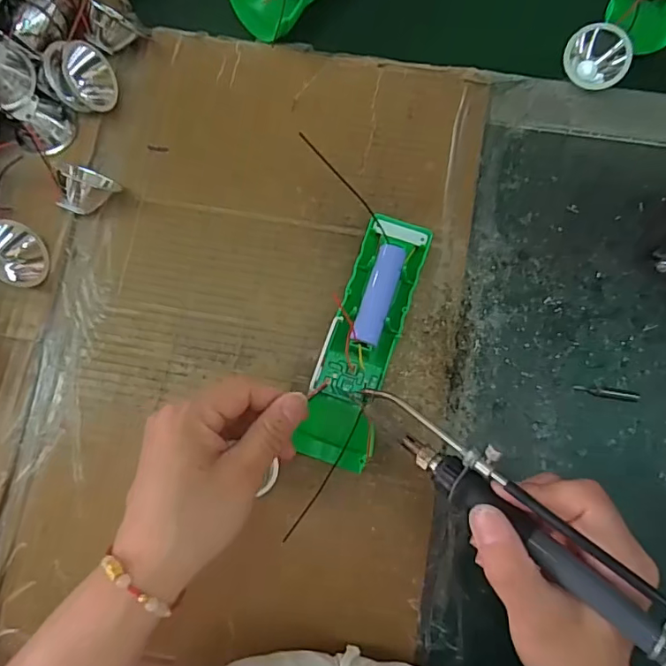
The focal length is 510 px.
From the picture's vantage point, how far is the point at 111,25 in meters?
0.343

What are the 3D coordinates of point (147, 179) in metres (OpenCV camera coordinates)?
(-0.130, -0.107, 0.356)

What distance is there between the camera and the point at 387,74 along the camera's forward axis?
0.357 m

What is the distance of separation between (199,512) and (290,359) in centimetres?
12.4

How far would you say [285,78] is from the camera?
0.361 meters

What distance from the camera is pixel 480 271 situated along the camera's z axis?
1.127ft

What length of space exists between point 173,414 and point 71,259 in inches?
6.51

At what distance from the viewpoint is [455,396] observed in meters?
0.331

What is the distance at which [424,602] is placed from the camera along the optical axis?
31.0 centimetres

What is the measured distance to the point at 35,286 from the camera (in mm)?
337

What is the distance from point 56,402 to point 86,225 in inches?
4.75

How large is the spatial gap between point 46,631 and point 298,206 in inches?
10.71

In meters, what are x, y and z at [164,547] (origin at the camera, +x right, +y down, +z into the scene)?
(-0.076, 0.097, 0.231)

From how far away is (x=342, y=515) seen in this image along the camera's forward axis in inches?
12.60

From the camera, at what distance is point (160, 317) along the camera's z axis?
342 mm

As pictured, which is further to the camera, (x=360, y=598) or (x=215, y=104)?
(x=215, y=104)

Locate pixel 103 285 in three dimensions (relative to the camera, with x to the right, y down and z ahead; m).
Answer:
(-0.155, -0.032, 0.345)

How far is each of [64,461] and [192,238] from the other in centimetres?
16.6

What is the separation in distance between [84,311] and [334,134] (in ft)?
0.682

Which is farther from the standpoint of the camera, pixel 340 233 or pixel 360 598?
pixel 340 233

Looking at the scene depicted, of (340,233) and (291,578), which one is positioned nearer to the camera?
(291,578)
